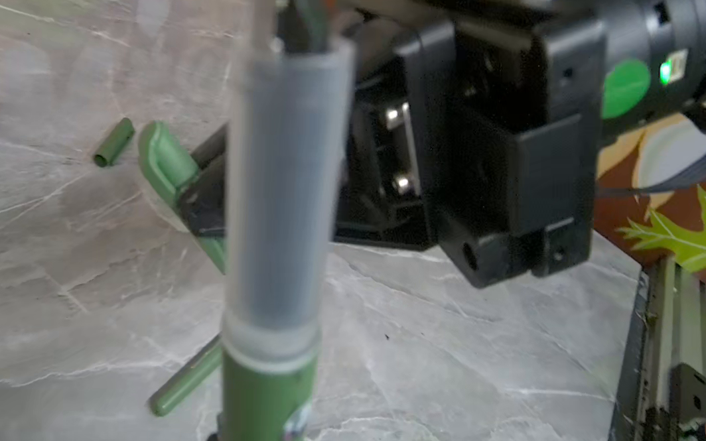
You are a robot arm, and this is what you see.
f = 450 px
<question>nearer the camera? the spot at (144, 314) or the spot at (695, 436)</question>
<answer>the spot at (144, 314)</answer>
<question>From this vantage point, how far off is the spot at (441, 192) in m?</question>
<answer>The depth is 0.140 m.</answer>
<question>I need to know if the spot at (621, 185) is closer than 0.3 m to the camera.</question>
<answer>No.</answer>
